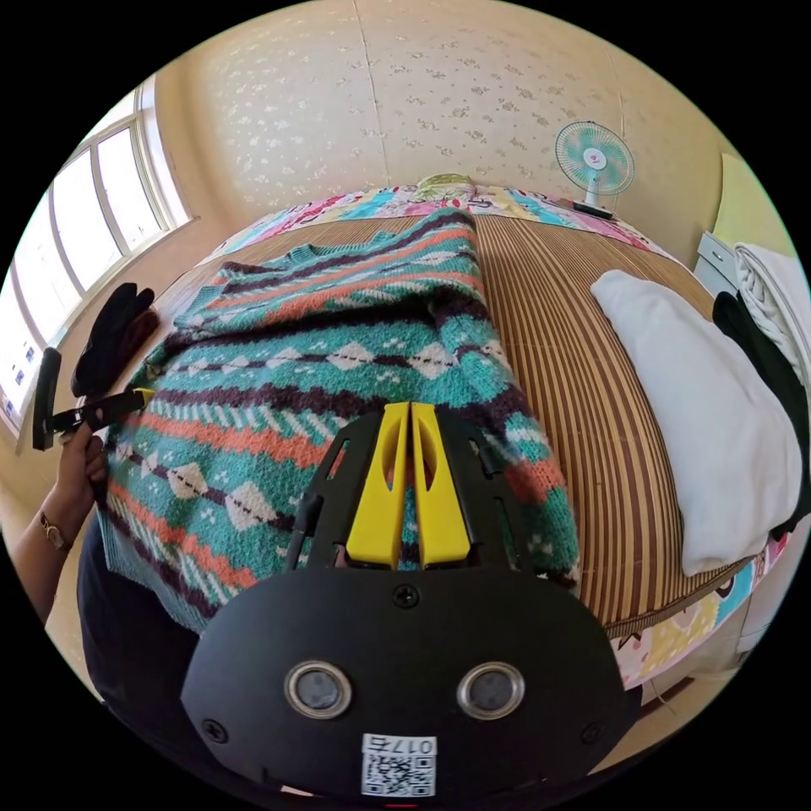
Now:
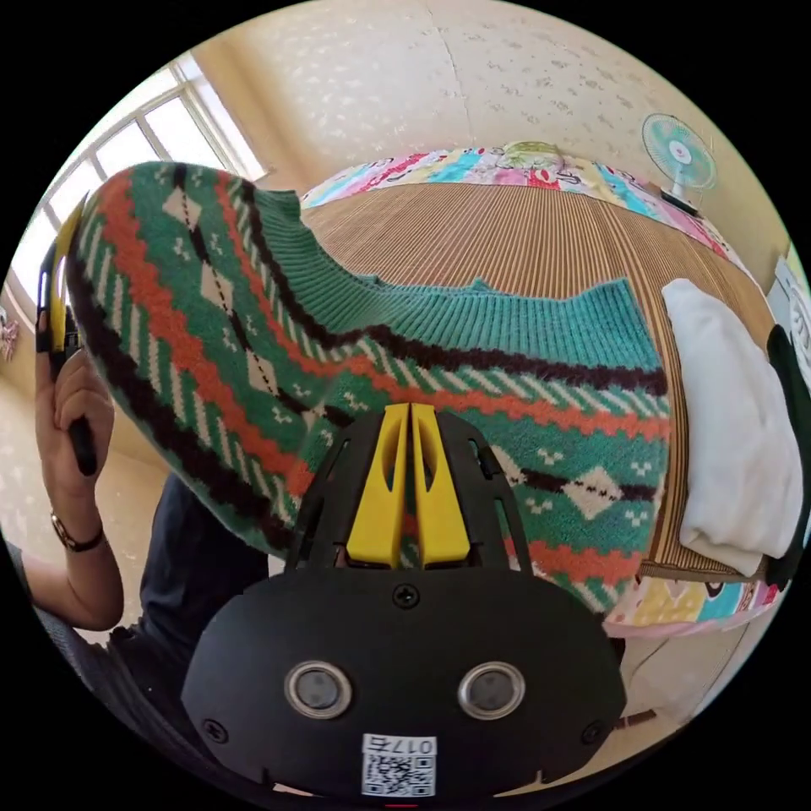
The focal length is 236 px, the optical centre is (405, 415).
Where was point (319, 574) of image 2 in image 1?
on the gripper
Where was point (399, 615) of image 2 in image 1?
on the gripper
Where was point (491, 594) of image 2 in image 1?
on the gripper
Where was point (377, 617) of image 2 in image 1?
on the gripper
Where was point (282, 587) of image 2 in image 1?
on the gripper
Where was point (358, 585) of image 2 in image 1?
on the gripper
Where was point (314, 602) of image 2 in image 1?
on the gripper
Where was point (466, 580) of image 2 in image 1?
on the gripper
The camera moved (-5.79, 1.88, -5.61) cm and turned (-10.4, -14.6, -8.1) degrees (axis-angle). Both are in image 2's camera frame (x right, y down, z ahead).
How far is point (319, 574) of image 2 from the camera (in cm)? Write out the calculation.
Match in image 1: it moves with the camera, so can't triangulate
Depth ≈ 4.7 cm
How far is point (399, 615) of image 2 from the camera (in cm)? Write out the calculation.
Match in image 1: it moves with the camera, so can't triangulate
Depth ≈ 4.0 cm
